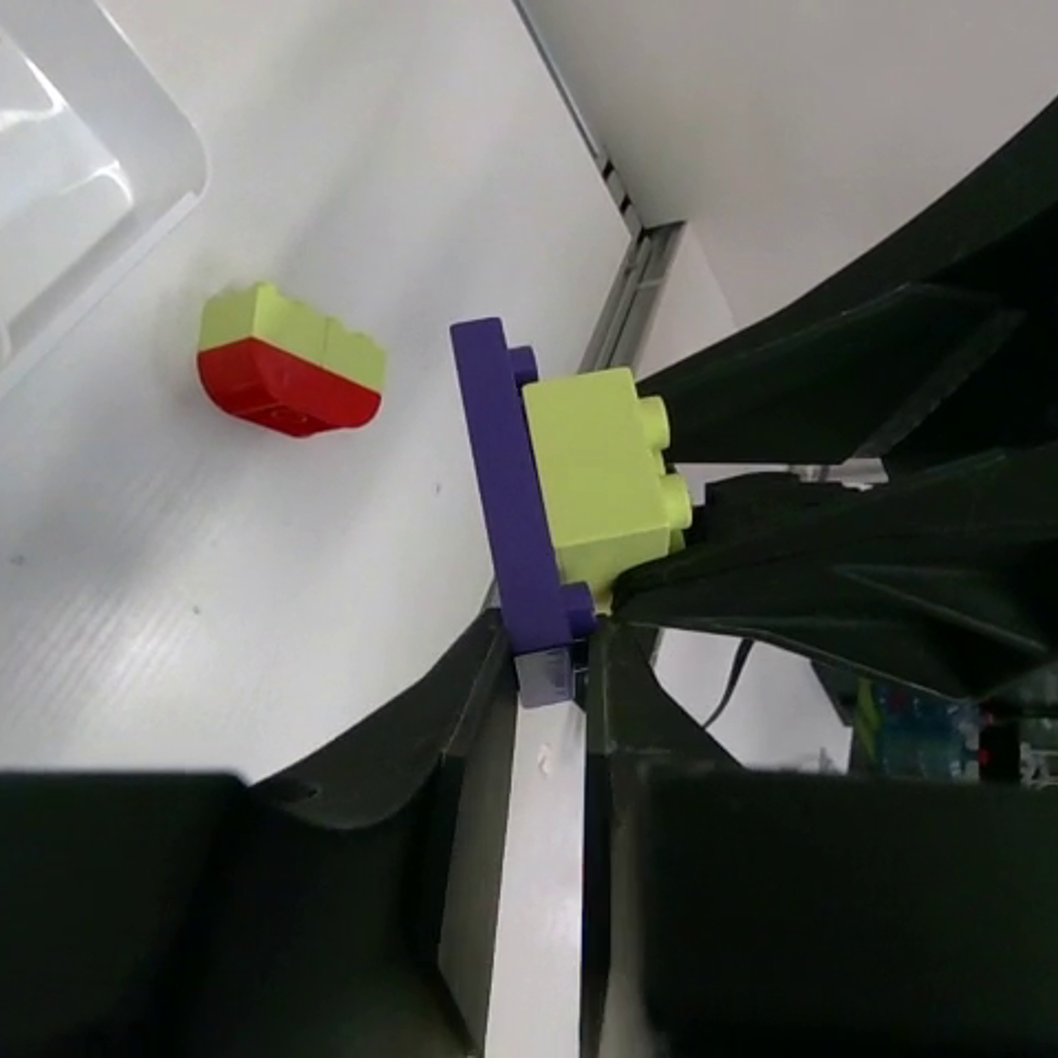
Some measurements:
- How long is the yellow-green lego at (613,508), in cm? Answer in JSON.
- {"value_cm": 3.4}
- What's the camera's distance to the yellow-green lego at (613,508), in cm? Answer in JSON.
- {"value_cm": 14.1}
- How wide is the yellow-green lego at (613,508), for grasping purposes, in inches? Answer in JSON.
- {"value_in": 0.8}
